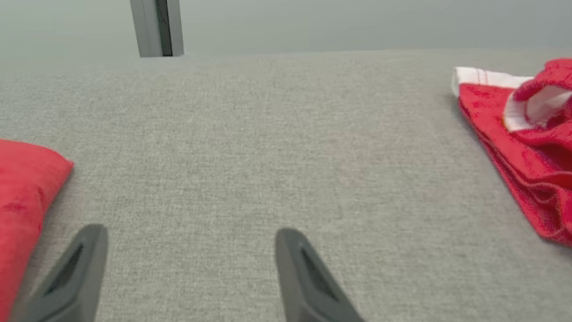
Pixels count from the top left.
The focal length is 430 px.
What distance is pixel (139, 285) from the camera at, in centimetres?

15.7

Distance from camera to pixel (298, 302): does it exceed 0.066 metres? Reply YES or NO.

YES.

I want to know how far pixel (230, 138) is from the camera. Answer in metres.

0.249

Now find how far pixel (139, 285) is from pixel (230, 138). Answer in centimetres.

11.3

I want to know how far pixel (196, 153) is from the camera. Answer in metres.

0.235

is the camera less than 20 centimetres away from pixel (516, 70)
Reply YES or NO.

NO.

